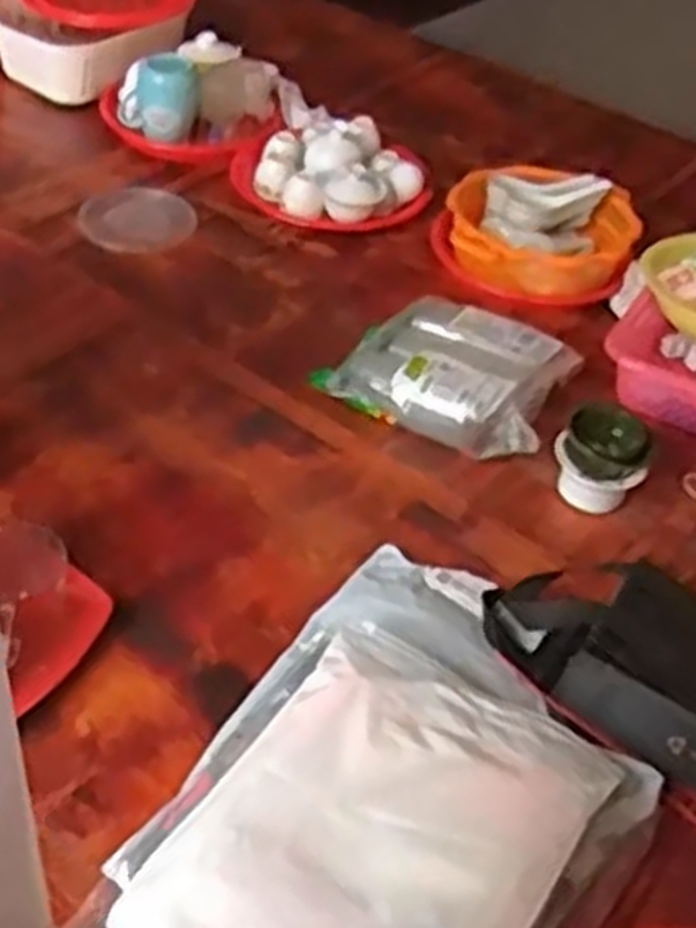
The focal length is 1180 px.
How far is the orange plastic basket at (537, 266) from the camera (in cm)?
141.6
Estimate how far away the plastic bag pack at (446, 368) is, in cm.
121.8
